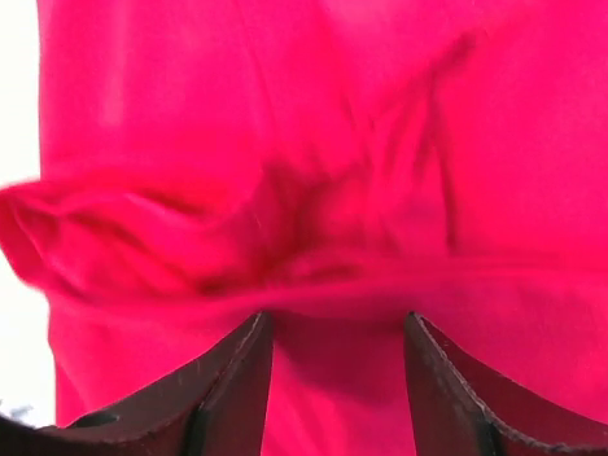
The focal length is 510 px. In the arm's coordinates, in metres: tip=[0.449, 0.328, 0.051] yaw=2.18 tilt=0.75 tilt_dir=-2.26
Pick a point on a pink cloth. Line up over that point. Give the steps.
Pink cloth: pixel (332, 137)
Going straight down, the gripper lands at: (349, 310)
Offset right in the image ≈ -0.007 m
Offset up in the image ≈ 0.055 m
Image right, in the arm's axes = (cos(yaw), sin(yaw)) = (cos(2.18), sin(2.18)) = (-0.572, 0.820)
Image up, in the arm's axes = (-sin(yaw), cos(yaw)) = (-0.820, -0.572)
Move = offset right × image right + offset up × image up = -0.007 × (-0.572, 0.820) + 0.055 × (-0.820, -0.572) = (-0.041, -0.037) m
New position = tip + move = (0.449, 0.328) + (-0.041, -0.037) = (0.408, 0.291) m
Distance to move = √((-0.041)² + (-0.037)²) = 0.055 m
Already lined up (within 0.02 m)? 0.055 ≥ 0.02, so no
